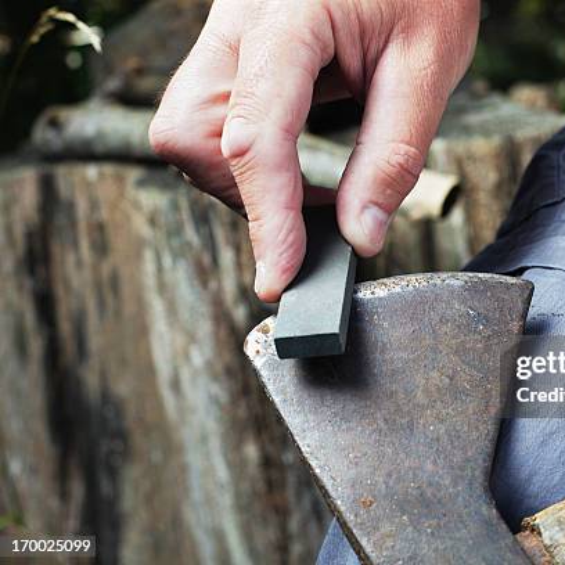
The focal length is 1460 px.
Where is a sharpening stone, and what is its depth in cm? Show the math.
Pixel: (317, 292)
Edge pixels: (306, 356), (334, 207)
Size in the image = √((334 - 306)² + (356 - 207)²) = 152 px
Actual size ≈ 5.0 cm
Distance = focal length · actual size / size in the image = 1460 · 5.0 / 152 = 48.0 cm
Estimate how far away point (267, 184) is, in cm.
48.8
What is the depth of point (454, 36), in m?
0.549
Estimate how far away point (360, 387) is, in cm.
47.1
